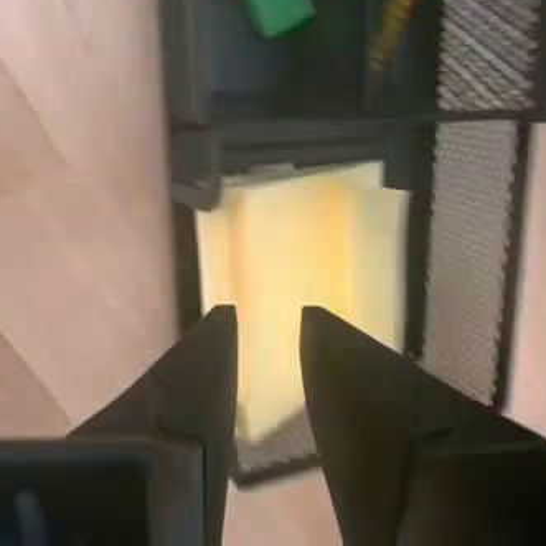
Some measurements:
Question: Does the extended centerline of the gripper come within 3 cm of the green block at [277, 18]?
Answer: no

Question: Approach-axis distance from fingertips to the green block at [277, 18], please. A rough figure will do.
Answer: Estimated 9 cm.

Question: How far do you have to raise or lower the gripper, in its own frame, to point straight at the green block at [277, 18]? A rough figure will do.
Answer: It's 6 cm up in the gripper's frame.

